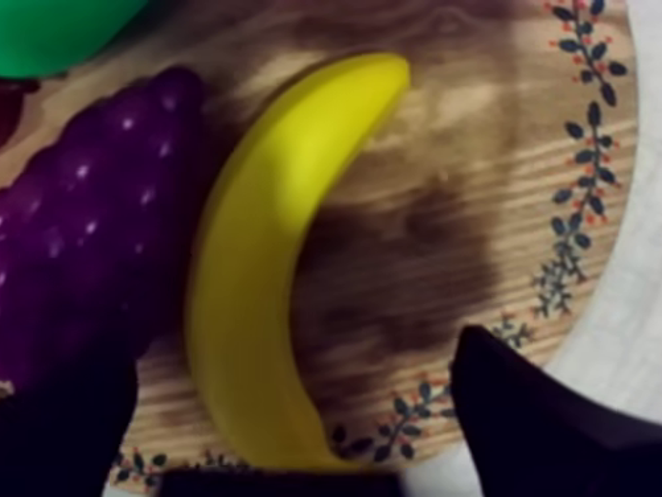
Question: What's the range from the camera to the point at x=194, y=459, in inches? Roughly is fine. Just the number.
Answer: 7

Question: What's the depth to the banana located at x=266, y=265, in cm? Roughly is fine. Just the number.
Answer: 14

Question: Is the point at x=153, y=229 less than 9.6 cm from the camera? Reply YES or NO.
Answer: NO

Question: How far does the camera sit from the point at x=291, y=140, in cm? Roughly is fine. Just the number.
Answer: 13

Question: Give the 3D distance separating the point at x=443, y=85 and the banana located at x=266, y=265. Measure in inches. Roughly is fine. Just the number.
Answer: 3

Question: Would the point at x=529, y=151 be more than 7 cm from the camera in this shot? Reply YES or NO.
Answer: YES

